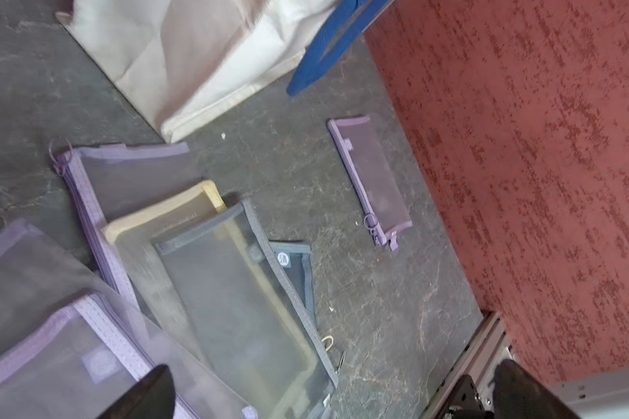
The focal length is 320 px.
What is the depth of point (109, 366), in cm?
22.1
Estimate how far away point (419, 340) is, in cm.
51.6
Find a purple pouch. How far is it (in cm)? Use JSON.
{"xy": [353, 132], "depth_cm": 58.5}
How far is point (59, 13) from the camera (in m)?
0.313
